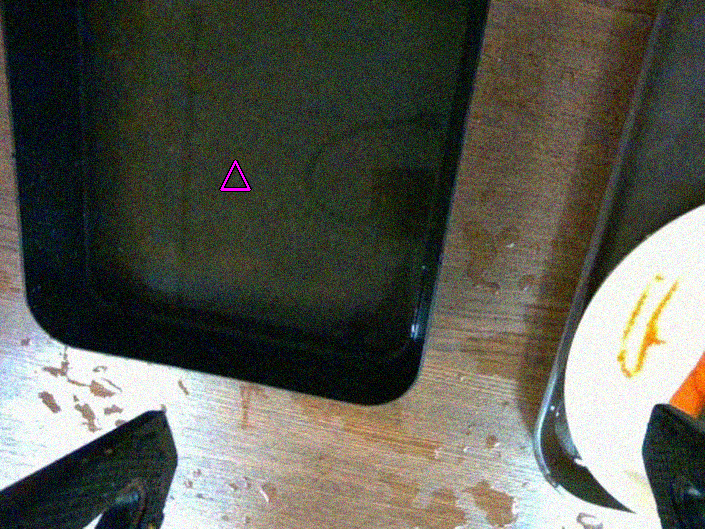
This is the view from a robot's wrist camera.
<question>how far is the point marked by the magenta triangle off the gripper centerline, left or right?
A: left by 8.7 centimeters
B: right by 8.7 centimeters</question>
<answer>A</answer>
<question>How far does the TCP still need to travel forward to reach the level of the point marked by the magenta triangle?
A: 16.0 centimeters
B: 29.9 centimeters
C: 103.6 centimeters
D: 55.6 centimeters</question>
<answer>A</answer>
